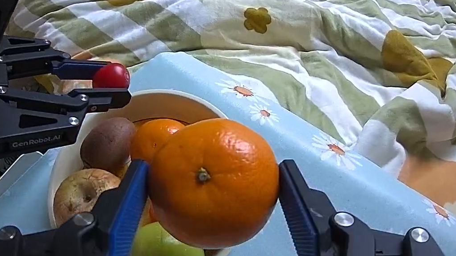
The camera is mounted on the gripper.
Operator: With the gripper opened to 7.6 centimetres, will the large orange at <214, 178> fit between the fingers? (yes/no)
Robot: Yes.
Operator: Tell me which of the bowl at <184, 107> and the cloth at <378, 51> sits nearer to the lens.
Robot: It's the bowl.
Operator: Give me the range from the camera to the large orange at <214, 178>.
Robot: Roughly 10.2 centimetres from the viewpoint.
